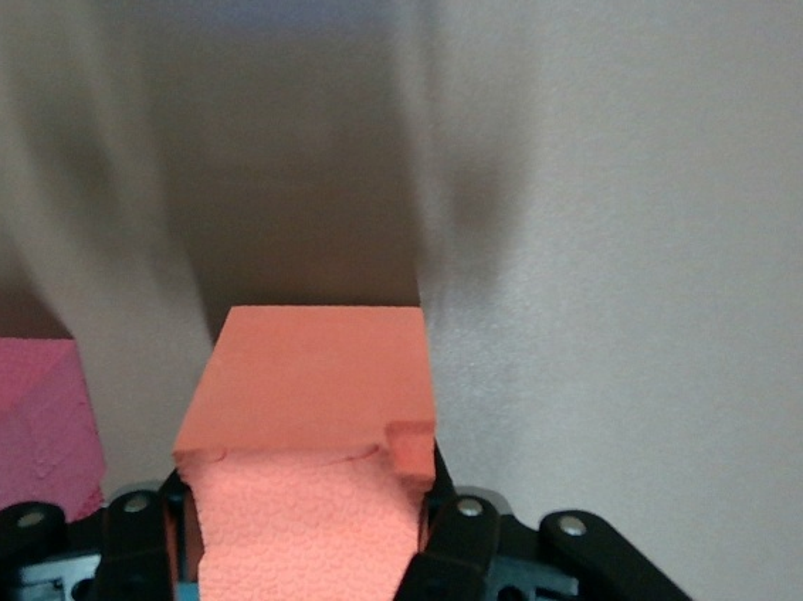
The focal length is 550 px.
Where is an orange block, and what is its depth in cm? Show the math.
Position in the image: (302, 451)
Edges: (173, 453), (432, 453)
Size in pixels = 432 - 173 = 259 px
Real size ~ 5.6 cm
Distance from the camera = focal length * real size / size in pixels = 550 * 5.6 / 259 = 11.9 cm
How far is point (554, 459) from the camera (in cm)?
19.2
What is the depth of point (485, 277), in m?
0.167
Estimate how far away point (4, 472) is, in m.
0.157
